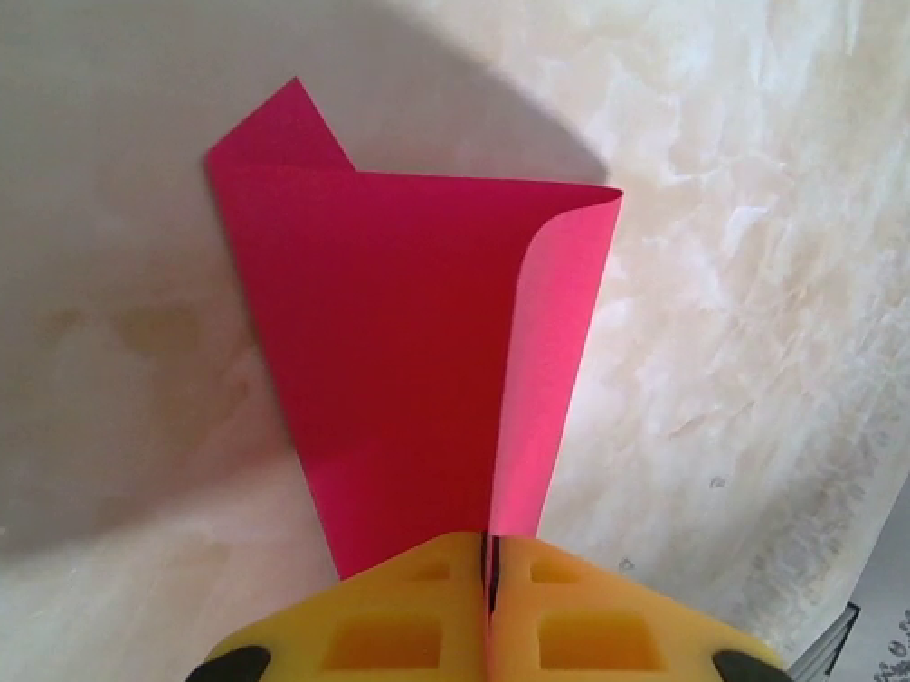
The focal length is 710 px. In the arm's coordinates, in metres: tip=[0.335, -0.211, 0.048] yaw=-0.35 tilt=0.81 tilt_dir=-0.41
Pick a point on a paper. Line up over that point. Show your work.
Paper: at (366, 357)
Spot straight below the gripper: (387, 493)
Error right in the image ≈ -0.001 m
Error up in the image ≈ 0.023 m
Image right, in the arm's axes = (cos(yaw), sin(yaw)) = (cos(-0.35), sin(-0.35)) = (0.939, -0.343)
Image up, in the arm's axes = (-sin(yaw), cos(yaw)) = (0.343, 0.939)
Move = error right · image right + error up · image up = -0.001 · (0.939, -0.343) + 0.023 · (0.343, 0.939) = (0.007, 0.022) m
Target = tip + move = (0.335, -0.211) + (0.007, 0.022) = (0.342, -0.189) m
Distance to move = √(0.007² + 0.022²) = 0.023 m
Already lined up (within 0.02 m)? 0.023 ≥ 0.02, so no
